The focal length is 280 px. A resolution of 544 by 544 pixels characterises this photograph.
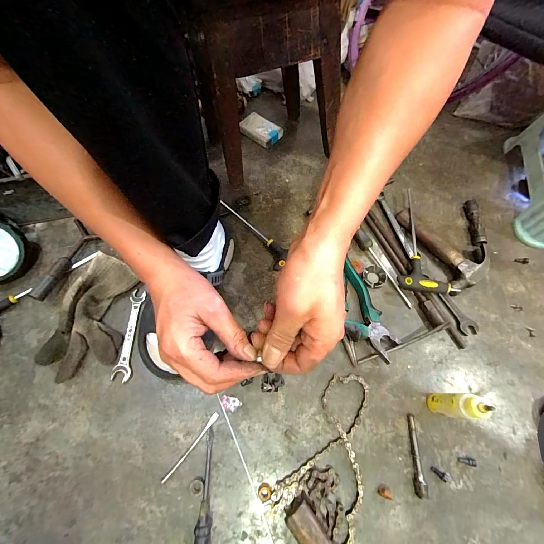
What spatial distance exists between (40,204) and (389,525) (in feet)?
2.46

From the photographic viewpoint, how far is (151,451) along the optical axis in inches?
15.72

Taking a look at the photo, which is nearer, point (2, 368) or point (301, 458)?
point (301, 458)

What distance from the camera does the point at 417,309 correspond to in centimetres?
47.3

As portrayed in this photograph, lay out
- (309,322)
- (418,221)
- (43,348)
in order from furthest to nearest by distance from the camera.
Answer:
(418,221) > (43,348) > (309,322)

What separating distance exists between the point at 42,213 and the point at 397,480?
0.73 meters

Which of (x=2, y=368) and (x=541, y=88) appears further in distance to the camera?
(x=541, y=88)

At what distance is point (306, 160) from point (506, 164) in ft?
1.40

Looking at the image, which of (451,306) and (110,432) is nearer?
(110,432)

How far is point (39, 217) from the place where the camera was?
1.782ft

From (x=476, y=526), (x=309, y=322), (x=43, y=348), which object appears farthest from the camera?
(x=43, y=348)

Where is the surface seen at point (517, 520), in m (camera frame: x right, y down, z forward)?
(0.313, 0.317, 0.362)

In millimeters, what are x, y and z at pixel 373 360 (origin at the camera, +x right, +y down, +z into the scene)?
(159, 139, 446)

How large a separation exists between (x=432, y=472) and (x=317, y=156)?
58.7 cm

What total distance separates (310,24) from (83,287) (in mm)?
519

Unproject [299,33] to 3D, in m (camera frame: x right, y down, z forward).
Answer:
(0.037, -0.322, 0.385)

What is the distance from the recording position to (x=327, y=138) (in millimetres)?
510

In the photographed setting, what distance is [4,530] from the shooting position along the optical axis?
1.184 ft

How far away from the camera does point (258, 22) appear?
361 millimetres

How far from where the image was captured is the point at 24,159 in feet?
0.87

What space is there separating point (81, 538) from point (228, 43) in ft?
2.14

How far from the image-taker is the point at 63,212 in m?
0.55

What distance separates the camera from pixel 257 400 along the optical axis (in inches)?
16.69
